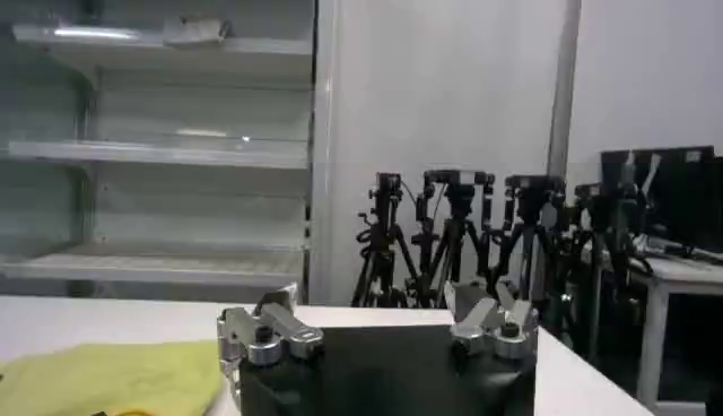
Distance of the shirt at 113,379 from the lens?
A. 2.3 m
B. 1.3 m
C. 0.4 m
D. 0.7 m
C.
Distance of point 64,150 from the lens?
A. 0.5 m
B. 1.6 m
C. 0.7 m
D. 1.1 m
D.
Distance of point 564,291 from the lens?
A. 4.9 m
B. 1.2 m
C. 2.4 m
D. 9.9 m
B.
Distance of point 469,37 from the lens?
A. 0.9 m
B. 1.7 m
B.
Distance of point 49,187 from the lens?
A. 2.1 m
B. 1.3 m
C. 3.2 m
B.
Distance of point 179,197 from the lens?
A. 2.5 m
B. 0.9 m
C. 4.1 m
D. 1.5 m
D.
What is the distance between point 469,37 and the shirt at 113,379, measured point to point?
A. 1.8 m
B. 1.1 m
A.
